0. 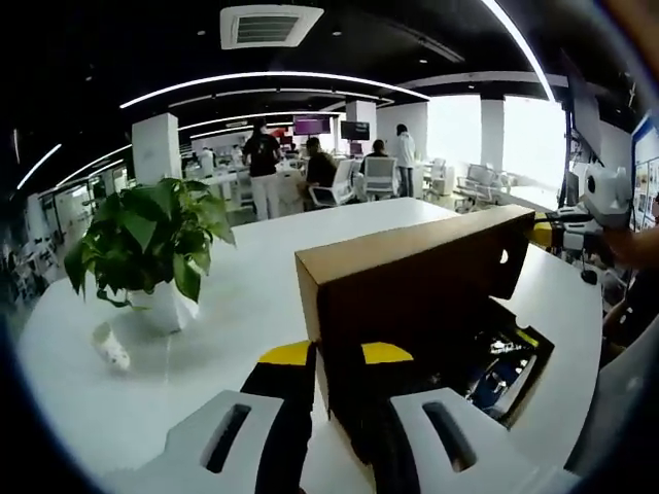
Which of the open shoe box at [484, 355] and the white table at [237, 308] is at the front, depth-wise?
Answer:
The open shoe box.
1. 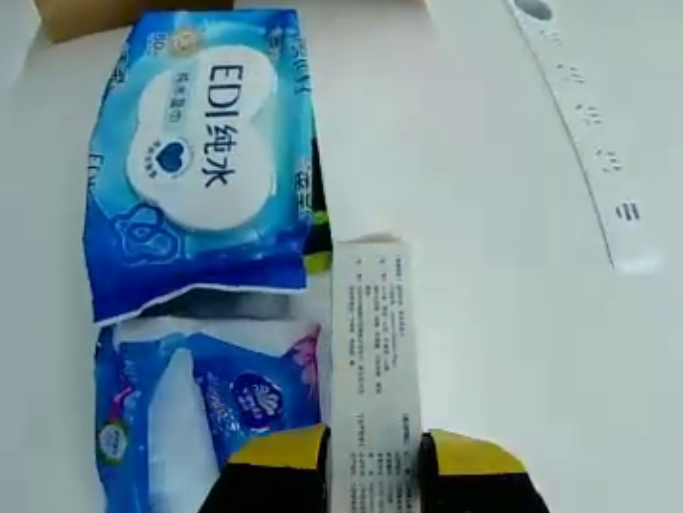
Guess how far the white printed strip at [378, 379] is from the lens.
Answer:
Roughly 0.12m.
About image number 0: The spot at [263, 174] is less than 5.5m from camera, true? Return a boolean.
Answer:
True
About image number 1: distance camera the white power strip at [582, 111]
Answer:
Roughly 0.26m.
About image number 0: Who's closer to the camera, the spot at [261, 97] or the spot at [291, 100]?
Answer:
The spot at [261, 97].
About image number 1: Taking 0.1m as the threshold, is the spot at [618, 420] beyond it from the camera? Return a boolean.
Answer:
True
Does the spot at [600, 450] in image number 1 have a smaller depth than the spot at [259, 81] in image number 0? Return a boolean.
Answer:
True
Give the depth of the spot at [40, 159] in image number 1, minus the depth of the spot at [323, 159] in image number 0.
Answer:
-2.38m.
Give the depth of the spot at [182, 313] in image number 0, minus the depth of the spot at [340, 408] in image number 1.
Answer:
0.23m.
